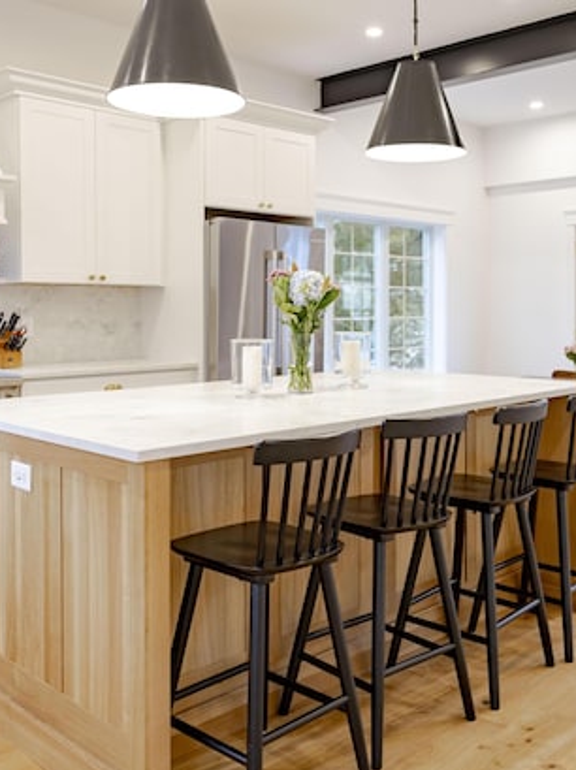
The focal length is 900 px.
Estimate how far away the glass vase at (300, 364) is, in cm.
332.2
